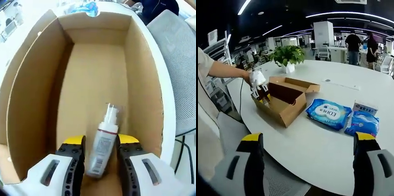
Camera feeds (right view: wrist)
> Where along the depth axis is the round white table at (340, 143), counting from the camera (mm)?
243mm
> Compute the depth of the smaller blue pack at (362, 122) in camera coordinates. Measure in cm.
22.0cm
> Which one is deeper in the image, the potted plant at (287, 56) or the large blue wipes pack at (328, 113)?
The potted plant
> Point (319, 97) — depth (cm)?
47.0cm
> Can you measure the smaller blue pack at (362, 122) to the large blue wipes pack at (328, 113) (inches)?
5.5in
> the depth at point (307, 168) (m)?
0.201m
